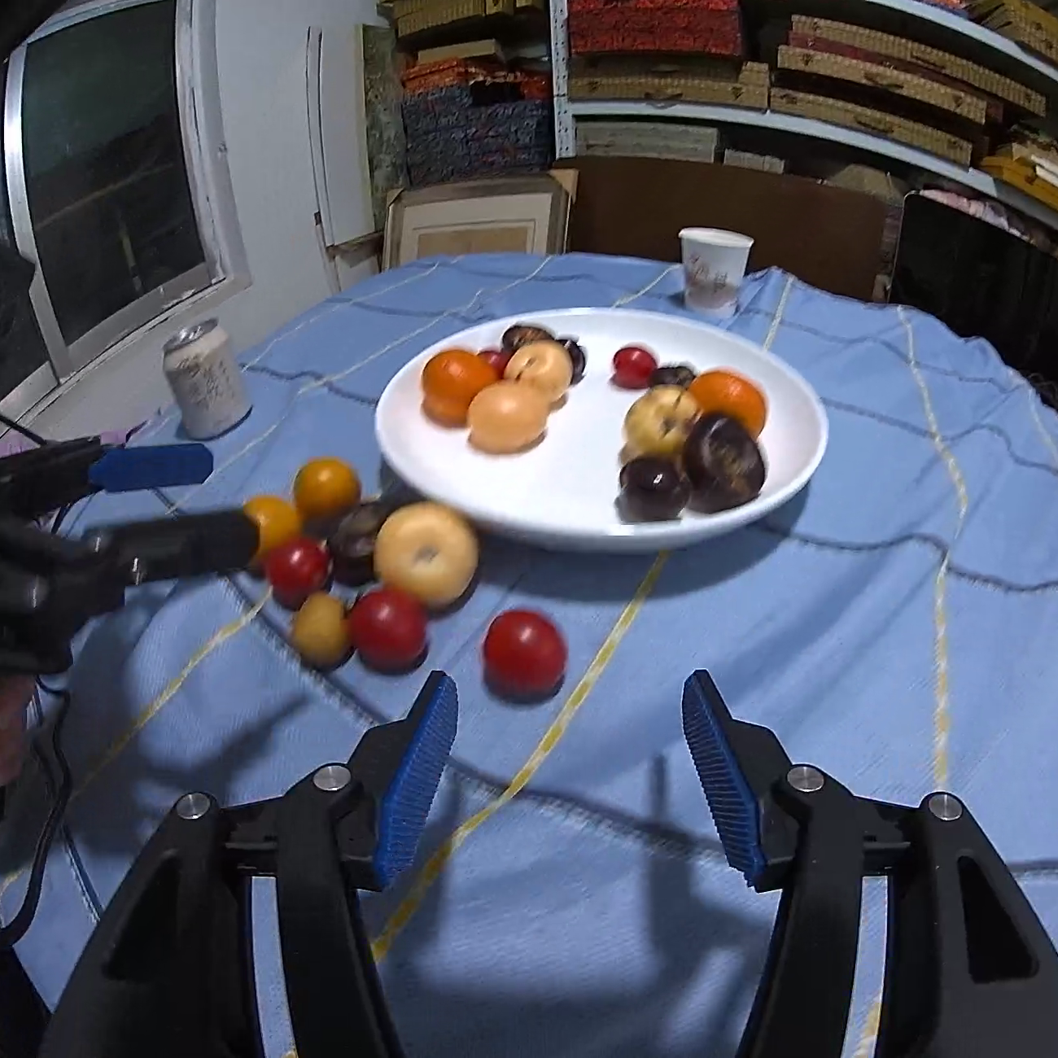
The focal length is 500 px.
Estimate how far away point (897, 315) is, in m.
0.474
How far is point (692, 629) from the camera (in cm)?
20.0
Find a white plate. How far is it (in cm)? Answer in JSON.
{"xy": [553, 494], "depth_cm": 24.8}
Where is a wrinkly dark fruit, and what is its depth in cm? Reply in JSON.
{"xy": [724, 468], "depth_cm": 22.1}
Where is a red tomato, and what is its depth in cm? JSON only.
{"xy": [526, 655], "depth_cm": 16.7}
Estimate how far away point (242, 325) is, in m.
1.087
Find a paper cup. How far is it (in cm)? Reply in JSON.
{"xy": [715, 255], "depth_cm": 40.0}
